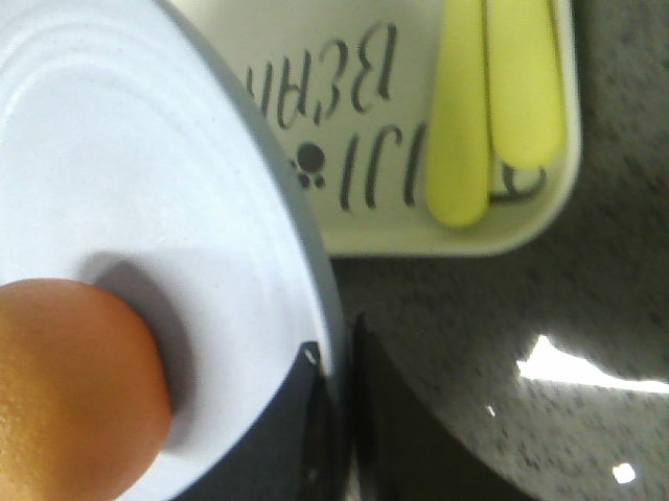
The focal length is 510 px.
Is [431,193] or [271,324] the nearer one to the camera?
[271,324]

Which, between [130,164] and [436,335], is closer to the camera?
[130,164]

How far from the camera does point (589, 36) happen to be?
0.164 metres

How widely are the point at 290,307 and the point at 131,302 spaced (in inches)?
2.86

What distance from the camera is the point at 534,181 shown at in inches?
6.57

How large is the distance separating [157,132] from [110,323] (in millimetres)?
59

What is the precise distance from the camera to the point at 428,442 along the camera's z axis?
74 mm

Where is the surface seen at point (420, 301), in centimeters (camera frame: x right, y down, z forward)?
(3.5, 2.4, 19.9)

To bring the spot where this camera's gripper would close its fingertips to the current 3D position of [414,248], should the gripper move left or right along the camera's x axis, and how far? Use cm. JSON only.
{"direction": "right", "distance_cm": 2.8}

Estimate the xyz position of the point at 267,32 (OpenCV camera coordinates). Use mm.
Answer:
(-29, -92, 230)

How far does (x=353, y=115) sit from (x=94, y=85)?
0.095 metres

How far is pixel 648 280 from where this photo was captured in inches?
6.23

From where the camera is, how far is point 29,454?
130mm

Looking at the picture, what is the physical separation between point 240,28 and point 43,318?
0.159 meters

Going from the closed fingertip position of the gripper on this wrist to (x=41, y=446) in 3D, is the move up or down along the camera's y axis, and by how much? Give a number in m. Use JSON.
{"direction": "down", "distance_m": 0.021}

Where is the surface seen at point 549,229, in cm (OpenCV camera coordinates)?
(7.3, -0.3, 17.3)

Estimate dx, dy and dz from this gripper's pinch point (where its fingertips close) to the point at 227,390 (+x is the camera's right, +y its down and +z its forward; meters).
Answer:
(-0.035, 0.015, 0.044)

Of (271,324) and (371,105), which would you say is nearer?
(271,324)

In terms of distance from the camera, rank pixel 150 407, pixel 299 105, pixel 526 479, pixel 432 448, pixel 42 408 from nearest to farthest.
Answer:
pixel 432 448
pixel 42 408
pixel 150 407
pixel 526 479
pixel 299 105

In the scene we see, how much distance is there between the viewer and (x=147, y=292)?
173 millimetres

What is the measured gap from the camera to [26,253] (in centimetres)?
20.2

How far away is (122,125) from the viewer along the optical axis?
166mm

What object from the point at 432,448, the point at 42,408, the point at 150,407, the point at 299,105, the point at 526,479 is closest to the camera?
the point at 432,448

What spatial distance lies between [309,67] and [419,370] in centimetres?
13.2

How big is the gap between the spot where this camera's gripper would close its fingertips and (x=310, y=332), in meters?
0.017

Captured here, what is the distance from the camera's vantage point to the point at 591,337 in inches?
6.60

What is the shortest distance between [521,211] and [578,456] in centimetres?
8.3
